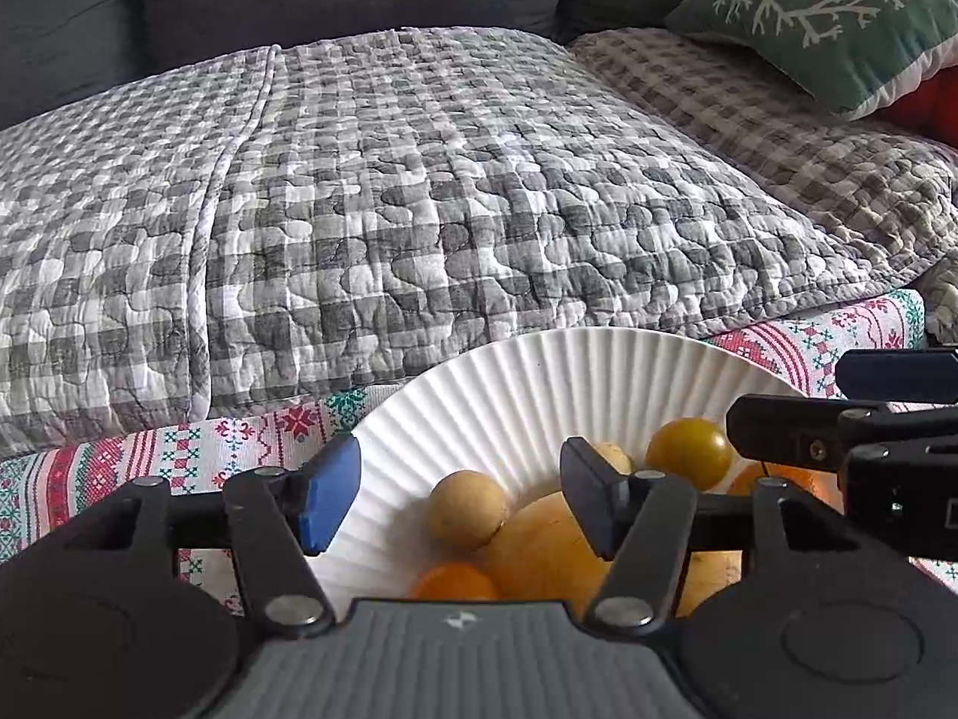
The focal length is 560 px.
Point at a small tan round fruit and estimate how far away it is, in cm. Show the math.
Pixel: (466, 510)
Edges: (438, 544), (492, 477)
Size in pixels = √((492 - 438)² + (544 - 477)²) = 86 px
Real size ≈ 2.9 cm
Depth = focal length × real size / size in pixels = 560 × 2.9 / 86 = 18.9 cm
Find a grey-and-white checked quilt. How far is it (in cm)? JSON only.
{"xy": [343, 195], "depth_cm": 29.2}
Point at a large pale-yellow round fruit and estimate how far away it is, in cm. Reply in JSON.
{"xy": [544, 548], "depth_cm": 15.7}
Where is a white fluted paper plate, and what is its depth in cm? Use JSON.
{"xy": [521, 383], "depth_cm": 22.3}
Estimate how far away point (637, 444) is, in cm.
21.2
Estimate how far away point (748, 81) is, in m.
0.472
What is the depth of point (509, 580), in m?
0.157
